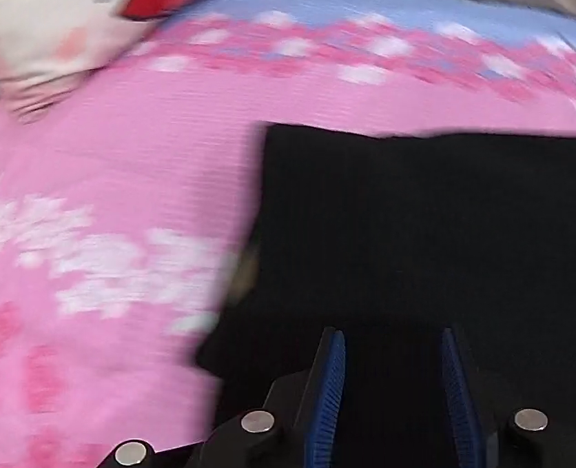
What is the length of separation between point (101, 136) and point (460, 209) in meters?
0.27

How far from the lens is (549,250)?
0.17 meters

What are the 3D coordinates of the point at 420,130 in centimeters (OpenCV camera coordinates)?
(8.5, -6.9, 26.5)

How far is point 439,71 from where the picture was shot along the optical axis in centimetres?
31.1

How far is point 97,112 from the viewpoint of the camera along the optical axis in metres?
0.34

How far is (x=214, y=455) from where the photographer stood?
71mm

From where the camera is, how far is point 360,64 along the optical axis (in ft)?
1.07

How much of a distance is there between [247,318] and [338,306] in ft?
0.14

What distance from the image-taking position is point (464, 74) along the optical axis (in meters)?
0.31

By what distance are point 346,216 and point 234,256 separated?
6.1cm

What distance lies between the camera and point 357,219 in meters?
0.20

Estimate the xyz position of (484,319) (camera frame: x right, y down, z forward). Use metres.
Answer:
(0.082, 0.037, 0.164)

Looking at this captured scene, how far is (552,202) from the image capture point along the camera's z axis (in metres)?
0.19

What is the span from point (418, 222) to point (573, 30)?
1.146 ft

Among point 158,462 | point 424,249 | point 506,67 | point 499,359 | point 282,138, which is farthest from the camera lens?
point 506,67

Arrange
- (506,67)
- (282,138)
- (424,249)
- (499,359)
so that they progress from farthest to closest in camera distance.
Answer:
(506,67) > (282,138) > (424,249) > (499,359)

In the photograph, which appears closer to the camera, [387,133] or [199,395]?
[199,395]

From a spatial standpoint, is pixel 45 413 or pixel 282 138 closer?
pixel 45 413

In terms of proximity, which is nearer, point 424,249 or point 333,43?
point 424,249

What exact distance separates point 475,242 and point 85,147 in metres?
0.29

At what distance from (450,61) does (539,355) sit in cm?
26.4

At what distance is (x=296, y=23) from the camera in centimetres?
39.2

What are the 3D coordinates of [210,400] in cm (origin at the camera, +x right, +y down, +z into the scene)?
(-3.6, 7.0, 17.3)
